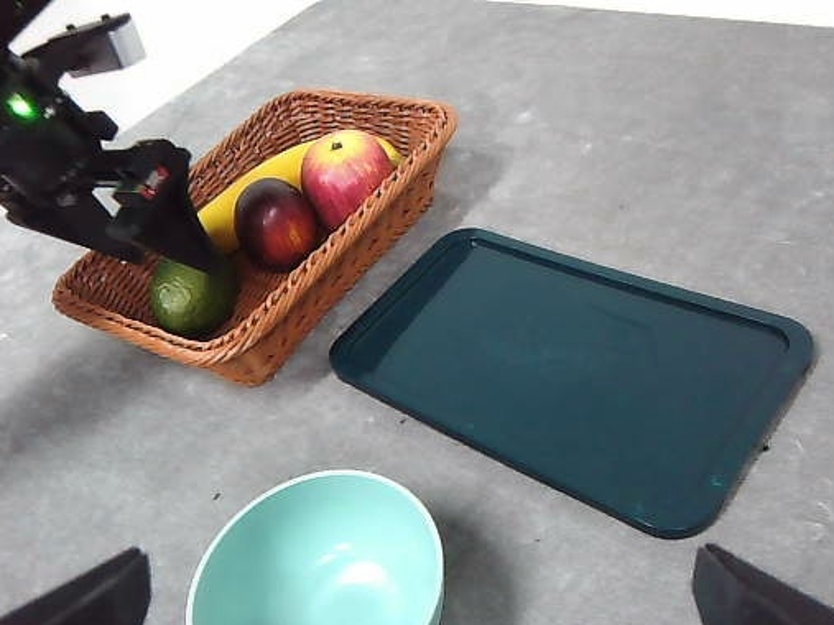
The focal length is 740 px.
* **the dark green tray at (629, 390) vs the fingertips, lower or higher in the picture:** higher
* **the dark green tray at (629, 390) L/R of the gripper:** right
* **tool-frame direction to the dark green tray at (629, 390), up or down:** down
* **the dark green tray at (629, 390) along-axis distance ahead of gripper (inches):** 11.7
